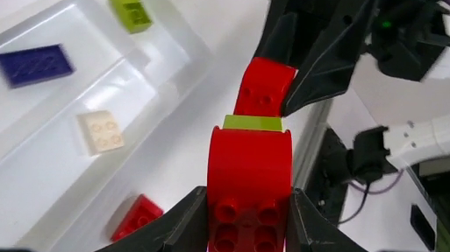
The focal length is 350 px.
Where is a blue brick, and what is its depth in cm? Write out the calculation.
Location: (34, 64)
Endpoints: (2, 72), (67, 58)
Apparent size = √((67 − 2)² + (72 − 58)²) = 66 px
Actual size ≈ 6.3 cm
Depth = focal length × actual size / apparent size = 350 × 6.3 / 66 = 33.4 cm
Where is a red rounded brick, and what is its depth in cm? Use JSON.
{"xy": [246, 194], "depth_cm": 13.2}
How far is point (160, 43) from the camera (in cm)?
47.6
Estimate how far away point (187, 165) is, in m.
0.46
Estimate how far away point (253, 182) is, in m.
0.13
